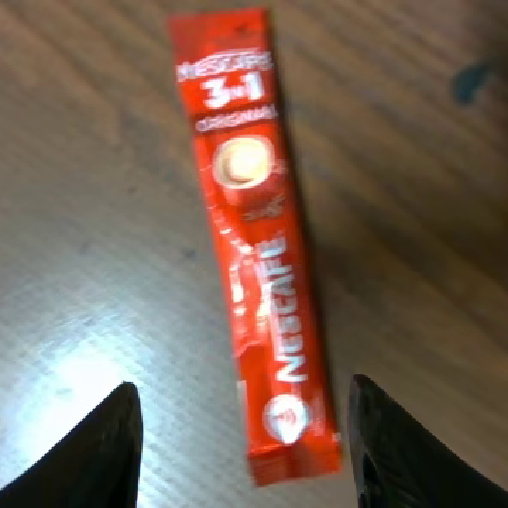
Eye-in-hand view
Operator: What's the distance between the gripper's fingertips and the packet near (x=222, y=41), in meters? Leave out the unit.
Robot: 0.123
